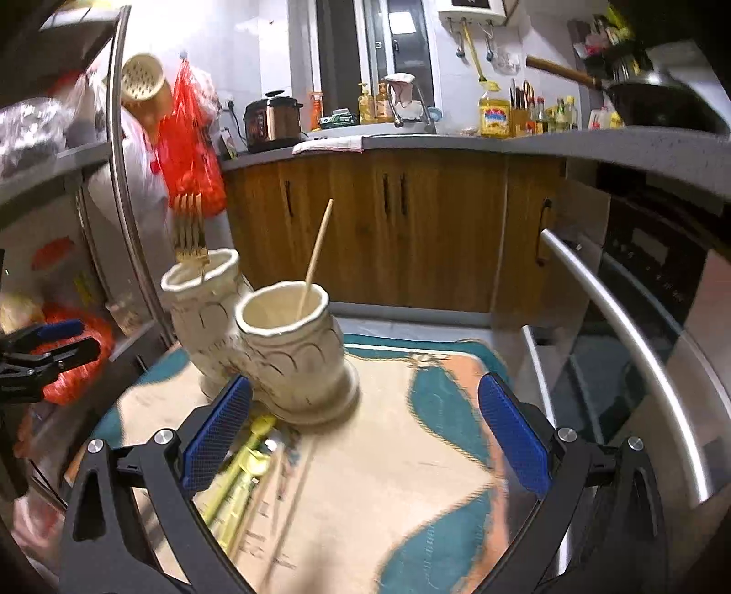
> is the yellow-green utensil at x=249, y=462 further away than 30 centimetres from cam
No.
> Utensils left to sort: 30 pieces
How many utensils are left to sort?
There are 30 pieces left to sort.
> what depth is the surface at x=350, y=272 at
About 119.3 centimetres.
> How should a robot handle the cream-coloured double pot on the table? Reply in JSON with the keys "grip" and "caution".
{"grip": "hold it gently but firmly and keep it upright", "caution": "it looks breakable, so avoid knocking it or setting it down hard"}
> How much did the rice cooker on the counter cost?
Can't tell from the photo.
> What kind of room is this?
A kitchen.
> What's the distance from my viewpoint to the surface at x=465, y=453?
About 20.7 centimetres.
